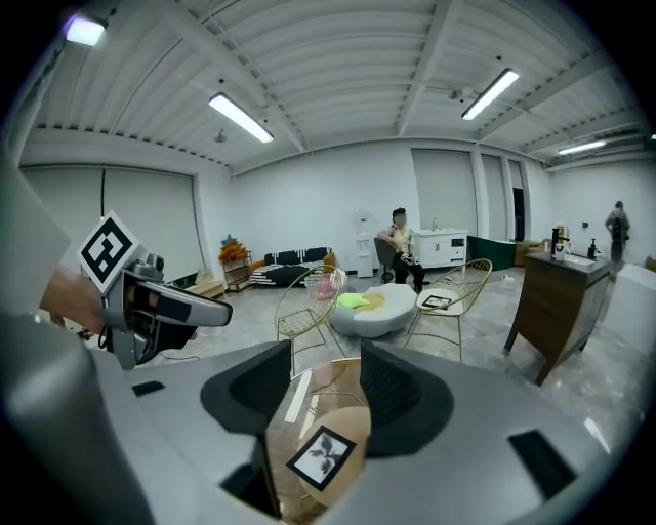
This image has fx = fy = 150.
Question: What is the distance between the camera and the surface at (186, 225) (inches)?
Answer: Looks like 88 in.

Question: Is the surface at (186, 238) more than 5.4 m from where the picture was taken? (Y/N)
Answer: N

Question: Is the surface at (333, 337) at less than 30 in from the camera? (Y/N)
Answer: N

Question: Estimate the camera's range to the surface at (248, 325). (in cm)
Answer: Roughly 169 cm.

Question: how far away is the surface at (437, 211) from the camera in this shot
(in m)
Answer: That's 2.65 m.

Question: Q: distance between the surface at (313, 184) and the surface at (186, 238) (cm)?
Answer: roughly 265 cm

